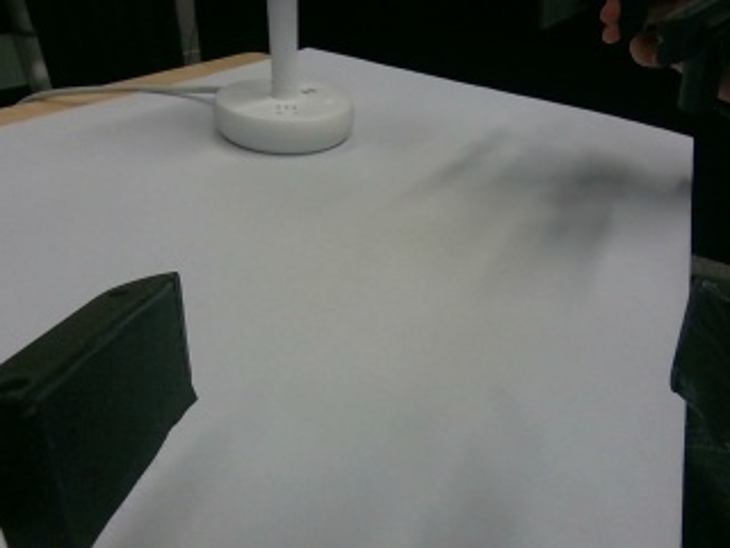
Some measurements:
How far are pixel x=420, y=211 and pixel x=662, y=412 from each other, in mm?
Roughly 189 millimetres.
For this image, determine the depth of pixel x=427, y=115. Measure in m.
It's 0.500 metres away.
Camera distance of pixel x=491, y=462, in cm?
I'd say 18.2 centimetres.
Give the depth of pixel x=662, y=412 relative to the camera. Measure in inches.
Somewhere near 8.2 inches.
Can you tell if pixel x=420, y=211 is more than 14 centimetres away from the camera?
Yes.
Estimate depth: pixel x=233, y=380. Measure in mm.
About 207 millimetres from the camera.
